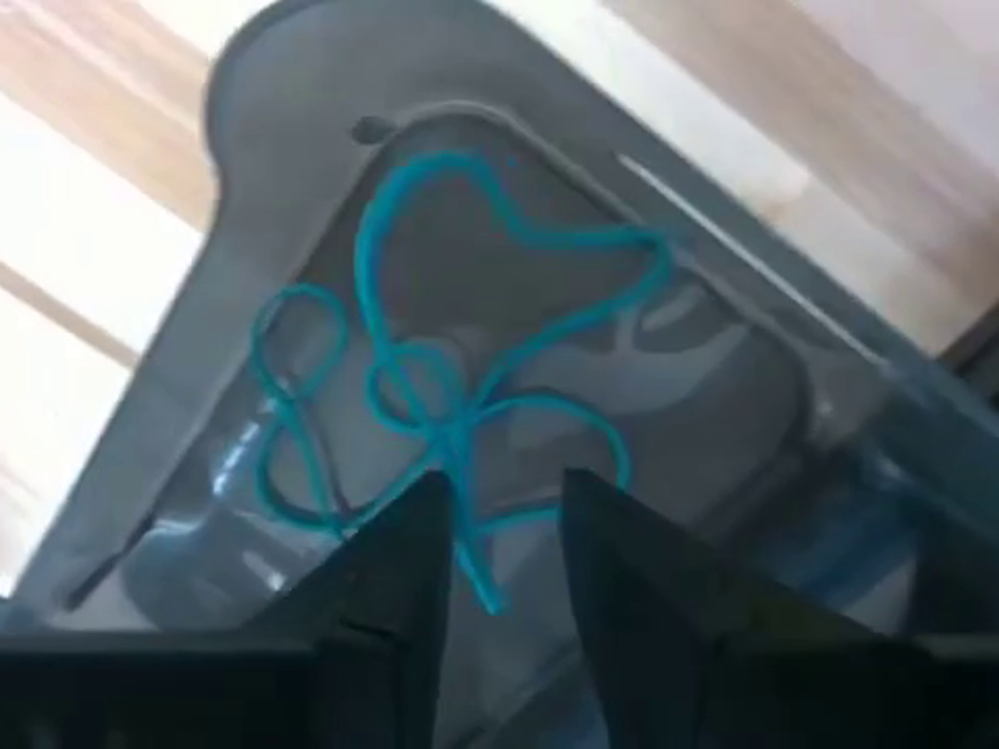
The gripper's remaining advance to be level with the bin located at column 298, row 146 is 7 centimeters.
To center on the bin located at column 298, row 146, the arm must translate left.
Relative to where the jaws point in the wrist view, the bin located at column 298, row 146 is 5 centimeters up.
